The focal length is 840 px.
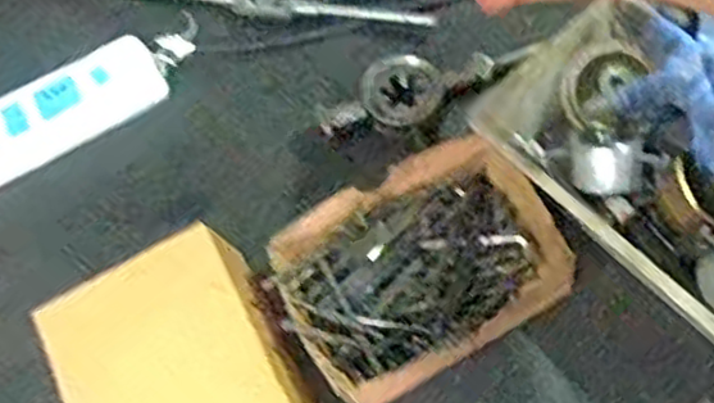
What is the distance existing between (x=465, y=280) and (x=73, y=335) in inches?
9.55

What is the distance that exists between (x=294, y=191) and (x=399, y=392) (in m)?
0.22

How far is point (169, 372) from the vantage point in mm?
522

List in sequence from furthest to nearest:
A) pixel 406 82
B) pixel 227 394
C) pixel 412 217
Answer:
pixel 406 82 > pixel 412 217 > pixel 227 394

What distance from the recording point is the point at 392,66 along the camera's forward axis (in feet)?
2.07

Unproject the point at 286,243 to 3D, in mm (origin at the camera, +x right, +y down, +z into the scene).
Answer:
(-45, 28, 570)

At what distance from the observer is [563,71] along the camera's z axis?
57.5cm

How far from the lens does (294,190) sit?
686mm

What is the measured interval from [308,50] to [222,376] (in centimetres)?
28.7

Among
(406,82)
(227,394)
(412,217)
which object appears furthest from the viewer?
(406,82)

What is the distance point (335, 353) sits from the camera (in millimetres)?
528

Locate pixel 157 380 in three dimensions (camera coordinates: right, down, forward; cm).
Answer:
(-11.6, 10.7, 52.2)

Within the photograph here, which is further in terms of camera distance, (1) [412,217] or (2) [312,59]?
(2) [312,59]

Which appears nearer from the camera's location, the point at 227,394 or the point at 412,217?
the point at 227,394

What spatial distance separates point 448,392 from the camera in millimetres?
517

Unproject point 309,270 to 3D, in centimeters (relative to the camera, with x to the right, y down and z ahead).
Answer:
(-2.9, 4.5, 55.5)

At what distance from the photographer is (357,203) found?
574 mm

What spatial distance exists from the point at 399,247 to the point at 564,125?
0.15 meters

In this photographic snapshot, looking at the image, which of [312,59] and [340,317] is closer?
[340,317]

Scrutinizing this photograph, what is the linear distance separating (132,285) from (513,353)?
0.24 m

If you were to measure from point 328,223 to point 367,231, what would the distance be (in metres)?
0.03

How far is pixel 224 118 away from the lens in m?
0.69

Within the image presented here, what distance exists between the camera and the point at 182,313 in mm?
534
